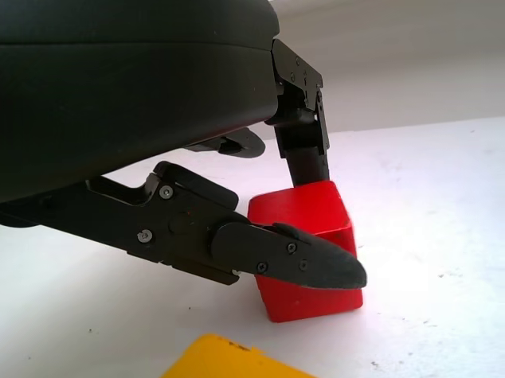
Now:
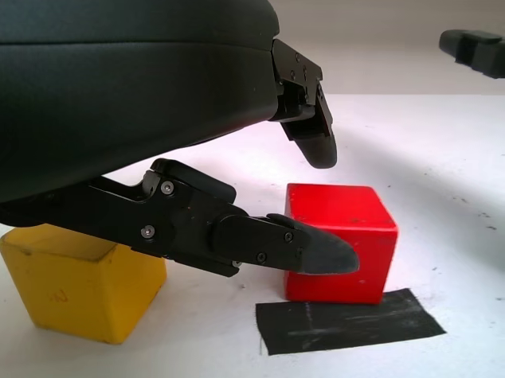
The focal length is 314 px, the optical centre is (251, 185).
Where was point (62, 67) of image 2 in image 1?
on the gripper
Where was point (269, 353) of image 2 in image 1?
out of view
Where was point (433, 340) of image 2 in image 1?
out of view
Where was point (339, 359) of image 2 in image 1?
out of view
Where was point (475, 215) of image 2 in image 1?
out of view
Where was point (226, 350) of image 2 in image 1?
out of view
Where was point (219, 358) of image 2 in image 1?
out of view
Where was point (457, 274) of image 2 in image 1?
out of view
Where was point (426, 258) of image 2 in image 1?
out of view
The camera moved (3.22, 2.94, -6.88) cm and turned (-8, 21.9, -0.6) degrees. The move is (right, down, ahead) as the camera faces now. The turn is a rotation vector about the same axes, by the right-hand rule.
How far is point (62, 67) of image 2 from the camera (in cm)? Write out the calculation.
Same point in image 1: it moves with the camera, so can't triangulate
Estimated depth ≈ 4.7 cm
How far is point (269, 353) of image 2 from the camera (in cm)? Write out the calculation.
Same point in image 1: out of view, so can't triangulate
Estimated depth ≈ 13.0 cm
